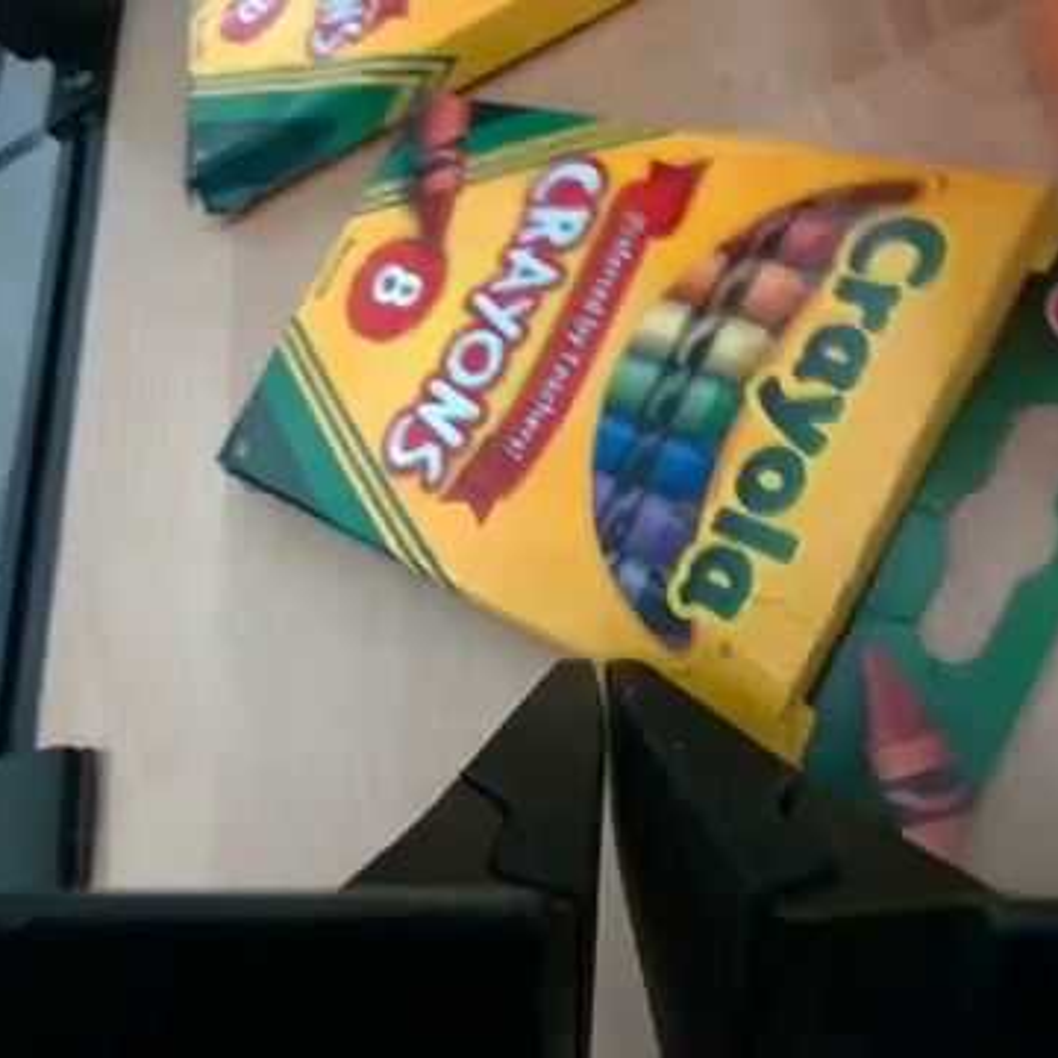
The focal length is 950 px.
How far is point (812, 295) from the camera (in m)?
0.108
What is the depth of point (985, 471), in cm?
10.2
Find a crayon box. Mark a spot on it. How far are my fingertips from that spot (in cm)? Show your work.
Where the fingertips would meet: pixel (599, 696), depth ≈ 10.9 cm
Crayon box: pixel (636, 339), depth ≈ 11.8 cm
Ahead = object depth - fingertip depth = 11.8 - 10.9 = 0.9 cm
Right of the fingertips ≈ 0.5 cm
Down from the fingertips ≈ -4.3 cm
Distance = sqrt(ahead^2 + right^2 + down^2) = sqrt(0.9^2 + 0.5^2 + (-4.3)^2) = 4.4 cm
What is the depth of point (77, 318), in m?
0.210
